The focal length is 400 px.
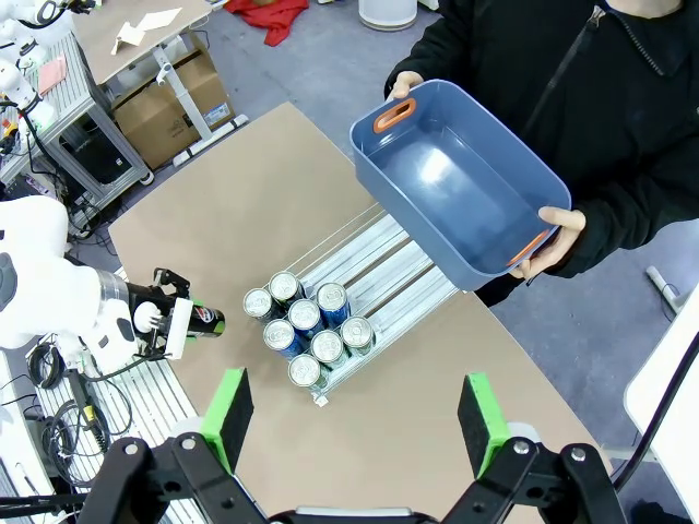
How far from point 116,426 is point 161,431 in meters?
0.145

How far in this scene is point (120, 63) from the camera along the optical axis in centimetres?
127.7

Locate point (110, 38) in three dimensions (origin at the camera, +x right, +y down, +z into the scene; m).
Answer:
(-1.116, -1.100, 1.375)

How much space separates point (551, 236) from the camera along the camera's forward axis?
516 millimetres

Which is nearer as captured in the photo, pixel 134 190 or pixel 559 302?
pixel 559 302

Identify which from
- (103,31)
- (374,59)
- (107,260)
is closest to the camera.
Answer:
(103,31)

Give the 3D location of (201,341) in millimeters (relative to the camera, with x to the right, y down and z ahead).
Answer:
(-309, 147, 784)

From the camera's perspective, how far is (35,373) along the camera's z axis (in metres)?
0.907

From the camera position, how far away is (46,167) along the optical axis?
1.682 meters

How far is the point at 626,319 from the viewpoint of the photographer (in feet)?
5.177

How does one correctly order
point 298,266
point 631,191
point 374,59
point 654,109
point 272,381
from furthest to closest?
1. point 374,59
2. point 298,266
3. point 272,381
4. point 631,191
5. point 654,109

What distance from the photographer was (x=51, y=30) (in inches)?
66.73

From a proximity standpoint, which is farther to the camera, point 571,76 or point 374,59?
point 374,59

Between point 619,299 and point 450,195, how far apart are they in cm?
159.0

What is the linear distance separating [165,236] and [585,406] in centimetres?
176.6

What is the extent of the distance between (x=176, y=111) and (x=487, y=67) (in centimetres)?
177.0

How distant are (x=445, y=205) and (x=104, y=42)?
1.823 meters

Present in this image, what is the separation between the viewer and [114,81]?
6.530 ft

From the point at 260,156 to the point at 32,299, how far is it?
27.46 inches

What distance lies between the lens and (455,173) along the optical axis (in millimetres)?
595

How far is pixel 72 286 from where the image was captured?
37.0cm

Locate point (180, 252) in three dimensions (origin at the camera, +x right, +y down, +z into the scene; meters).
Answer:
(-0.388, -0.044, 0.859)

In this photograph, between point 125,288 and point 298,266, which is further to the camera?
point 298,266
